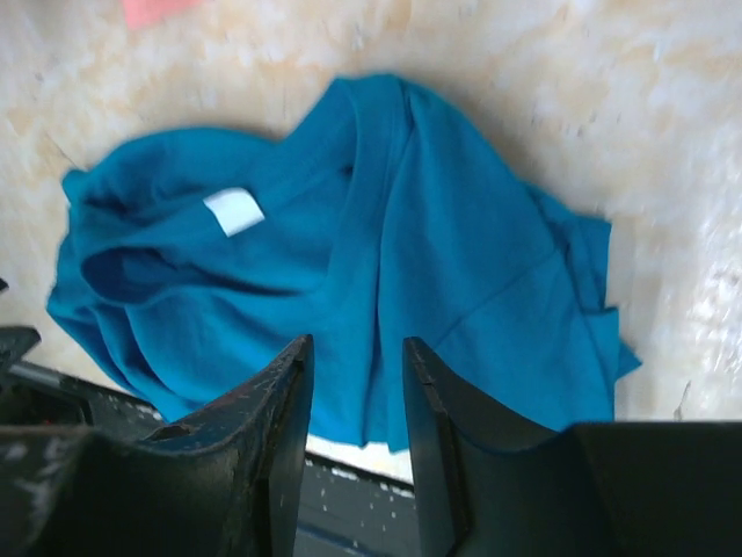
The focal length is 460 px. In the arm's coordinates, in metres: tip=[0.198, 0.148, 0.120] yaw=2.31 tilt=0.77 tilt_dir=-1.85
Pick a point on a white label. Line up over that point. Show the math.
White label: pixel (233, 205)
Going straight down, the gripper lands at: (426, 297)
Offset right in the picture ≈ -0.114 m
Offset up in the picture ≈ 0.036 m
Picture right, in the arm's axes = (cos(yaw), sin(yaw)) = (cos(2.31), sin(2.31)) = (-0.674, 0.739)
Picture up, in the arm's axes = (-sin(yaw), cos(yaw)) = (-0.739, -0.674)
Move = offset right · picture right + offset up · picture up = -0.114 · (-0.674, 0.739) + 0.036 · (-0.739, -0.674) = (0.050, -0.109) m
Target = tip + move = (0.198, 0.148) + (0.050, -0.109) = (0.248, 0.039) m
Length of the move = √(0.050² + (-0.109)²) = 0.120 m
Lined up already (within 0.02 m)? 0.120 ≥ 0.02, so no
